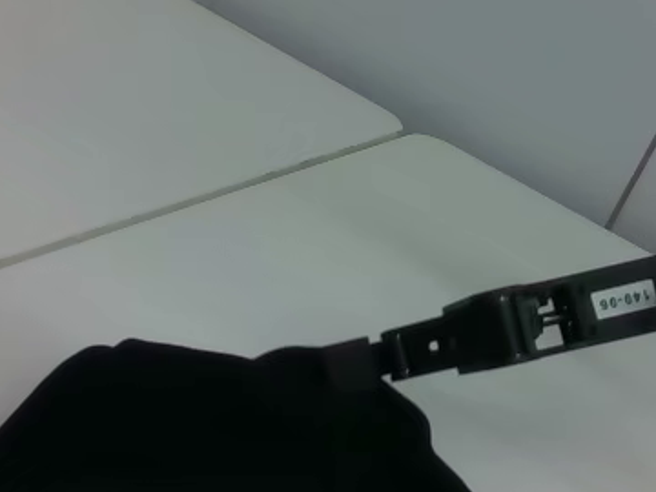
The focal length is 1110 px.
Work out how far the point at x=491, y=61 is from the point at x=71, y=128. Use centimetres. The straight-line distance between the point at x=491, y=61 and the point at x=71, y=128 is 36.6 cm.
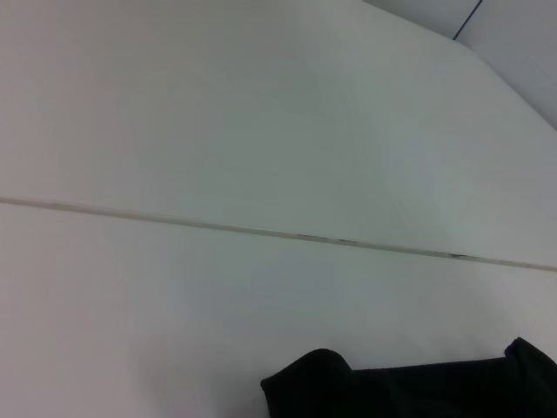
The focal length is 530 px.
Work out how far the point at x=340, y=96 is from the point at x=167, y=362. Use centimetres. The straight-line distance between the point at x=340, y=96 and the point at x=167, y=362 is 37.5 cm.
